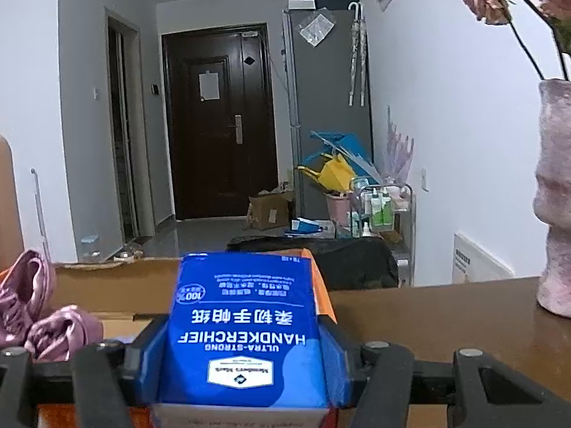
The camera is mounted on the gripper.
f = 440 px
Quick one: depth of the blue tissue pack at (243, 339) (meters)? 0.125 m
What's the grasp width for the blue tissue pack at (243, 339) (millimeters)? 46 mm
